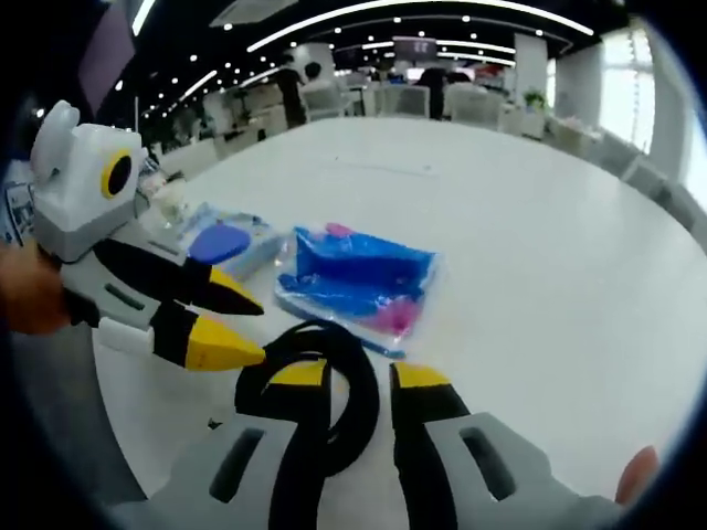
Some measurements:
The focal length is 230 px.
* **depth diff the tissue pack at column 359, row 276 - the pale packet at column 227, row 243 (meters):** -0.08
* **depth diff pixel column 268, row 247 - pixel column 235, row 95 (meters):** -3.95
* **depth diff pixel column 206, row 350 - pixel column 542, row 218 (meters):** -0.16
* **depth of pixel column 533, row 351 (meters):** 0.13
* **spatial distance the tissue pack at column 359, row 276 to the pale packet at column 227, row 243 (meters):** 0.19
